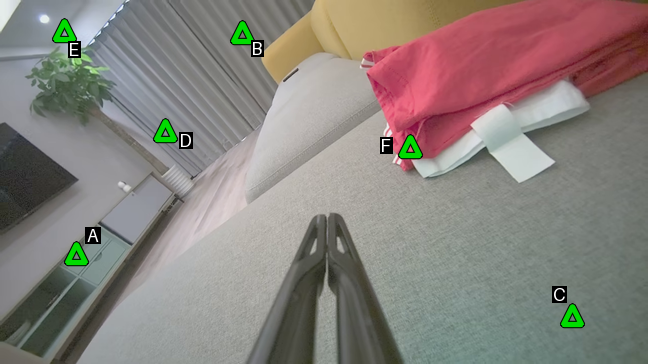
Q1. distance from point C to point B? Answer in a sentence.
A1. In the real scene, point C and point B are separated by 3.93 m, point to point.

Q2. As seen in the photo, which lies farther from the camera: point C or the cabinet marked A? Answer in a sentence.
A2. Of point C and the cabinet marked A, the one with the larger depth is the cabinet marked A.

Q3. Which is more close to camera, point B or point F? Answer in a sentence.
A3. Between point F and point B, the nearer to the camera turns out to be point F.

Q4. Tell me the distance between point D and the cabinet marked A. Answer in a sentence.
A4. The 3D distance between point D and the cabinet marked A comes to 2.44 m.

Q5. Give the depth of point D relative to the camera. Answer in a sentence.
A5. Judging by eye, point D is 3.67 m from the camera.

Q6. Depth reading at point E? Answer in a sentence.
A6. The camera is separated from point E by 2.87 m.

